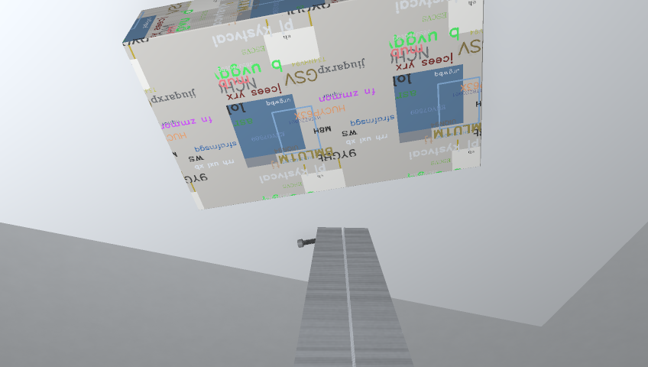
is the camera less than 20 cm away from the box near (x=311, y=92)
no
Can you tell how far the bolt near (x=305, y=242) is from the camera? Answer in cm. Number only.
59.1
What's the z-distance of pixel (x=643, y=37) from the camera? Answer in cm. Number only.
44.9
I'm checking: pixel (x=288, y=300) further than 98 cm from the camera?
yes
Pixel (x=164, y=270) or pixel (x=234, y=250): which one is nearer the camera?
pixel (x=234, y=250)
